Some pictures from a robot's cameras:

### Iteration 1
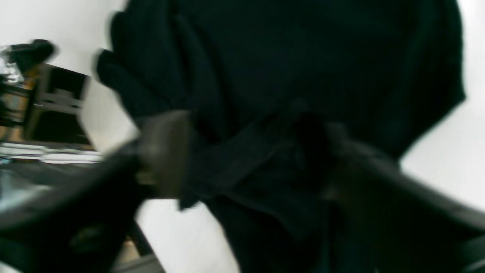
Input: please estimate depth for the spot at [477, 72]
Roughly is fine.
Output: 13 cm
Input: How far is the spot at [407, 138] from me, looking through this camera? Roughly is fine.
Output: 15 cm

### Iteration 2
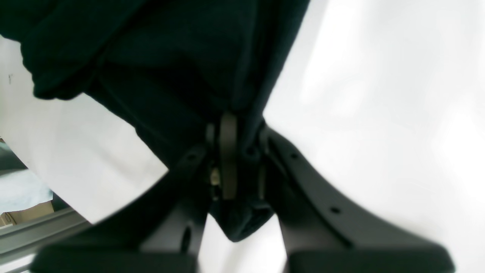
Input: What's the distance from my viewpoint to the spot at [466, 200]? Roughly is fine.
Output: 9 cm
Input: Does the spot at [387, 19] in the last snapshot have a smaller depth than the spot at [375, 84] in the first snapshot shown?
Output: yes
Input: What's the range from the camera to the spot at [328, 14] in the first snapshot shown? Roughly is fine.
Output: 18 cm

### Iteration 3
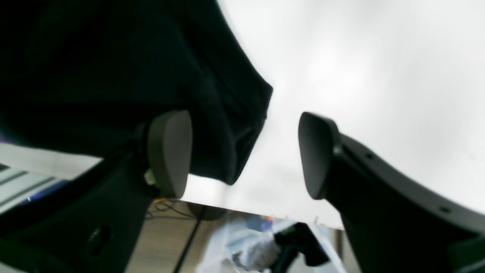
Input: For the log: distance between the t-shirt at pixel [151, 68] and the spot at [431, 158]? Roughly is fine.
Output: 25 cm
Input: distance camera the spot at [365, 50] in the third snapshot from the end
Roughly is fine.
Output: 14 cm
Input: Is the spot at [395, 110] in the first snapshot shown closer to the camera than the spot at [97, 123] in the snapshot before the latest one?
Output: yes

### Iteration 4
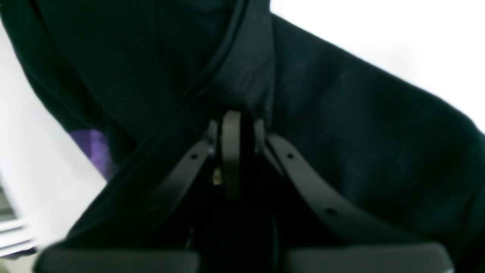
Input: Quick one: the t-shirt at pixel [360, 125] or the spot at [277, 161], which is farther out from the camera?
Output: the t-shirt at pixel [360, 125]
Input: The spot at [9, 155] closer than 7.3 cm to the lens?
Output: no

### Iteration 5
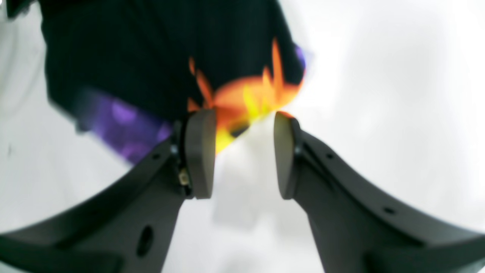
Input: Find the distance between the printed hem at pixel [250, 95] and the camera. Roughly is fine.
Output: 15 cm
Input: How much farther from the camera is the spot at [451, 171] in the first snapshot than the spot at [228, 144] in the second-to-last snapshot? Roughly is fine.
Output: 3 cm
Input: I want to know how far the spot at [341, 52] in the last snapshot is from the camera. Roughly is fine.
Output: 14 cm
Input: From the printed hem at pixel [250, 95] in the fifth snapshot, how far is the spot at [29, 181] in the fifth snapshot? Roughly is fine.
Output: 23 cm
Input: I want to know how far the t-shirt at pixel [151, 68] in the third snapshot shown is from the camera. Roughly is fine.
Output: 15 cm
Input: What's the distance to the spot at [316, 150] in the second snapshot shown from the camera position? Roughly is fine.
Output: 12 cm
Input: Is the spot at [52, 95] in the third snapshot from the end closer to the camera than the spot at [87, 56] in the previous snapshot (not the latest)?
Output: no
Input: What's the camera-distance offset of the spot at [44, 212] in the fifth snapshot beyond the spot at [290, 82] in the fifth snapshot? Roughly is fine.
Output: 4 cm
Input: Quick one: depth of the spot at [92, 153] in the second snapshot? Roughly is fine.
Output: 20 cm
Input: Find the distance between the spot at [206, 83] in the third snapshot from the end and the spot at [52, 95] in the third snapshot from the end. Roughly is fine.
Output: 12 cm
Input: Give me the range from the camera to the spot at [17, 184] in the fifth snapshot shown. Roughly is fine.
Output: 20 cm
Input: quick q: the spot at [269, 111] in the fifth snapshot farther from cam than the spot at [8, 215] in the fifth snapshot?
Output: no
